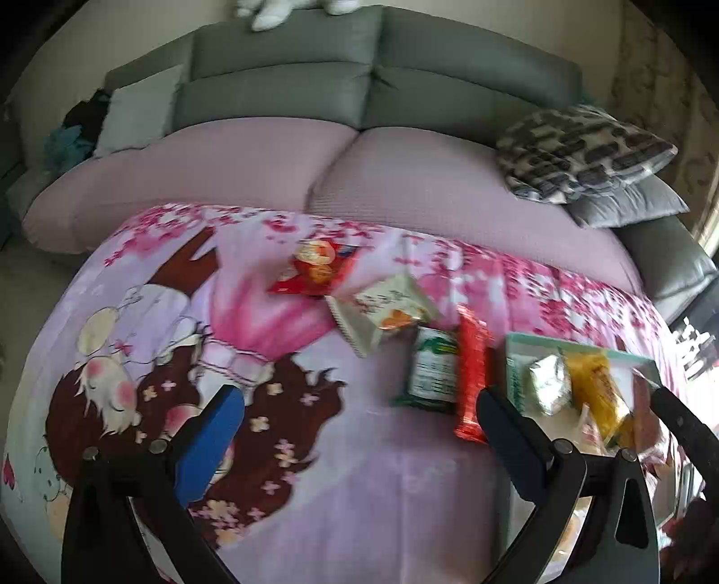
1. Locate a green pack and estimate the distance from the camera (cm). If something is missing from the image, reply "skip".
<430, 373>, 20.2 cm
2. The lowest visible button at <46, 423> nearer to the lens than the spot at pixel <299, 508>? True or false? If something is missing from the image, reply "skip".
skip
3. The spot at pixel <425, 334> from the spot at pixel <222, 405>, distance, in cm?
17.0
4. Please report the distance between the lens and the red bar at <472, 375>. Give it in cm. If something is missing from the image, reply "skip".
19.2
